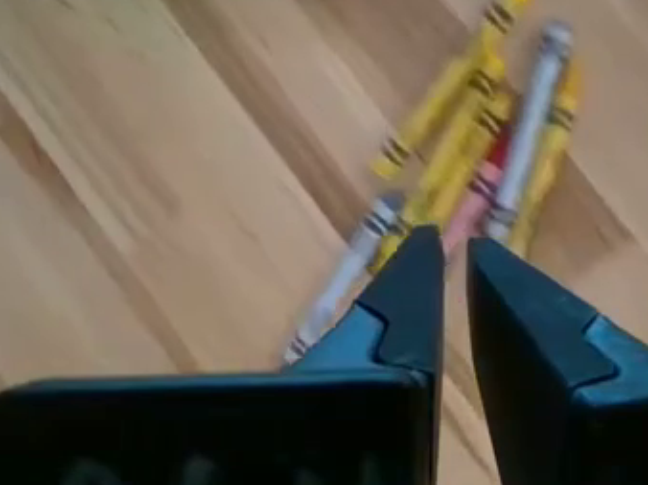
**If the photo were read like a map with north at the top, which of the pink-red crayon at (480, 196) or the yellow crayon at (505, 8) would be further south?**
The pink-red crayon.

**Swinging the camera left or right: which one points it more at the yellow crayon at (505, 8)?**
Right.

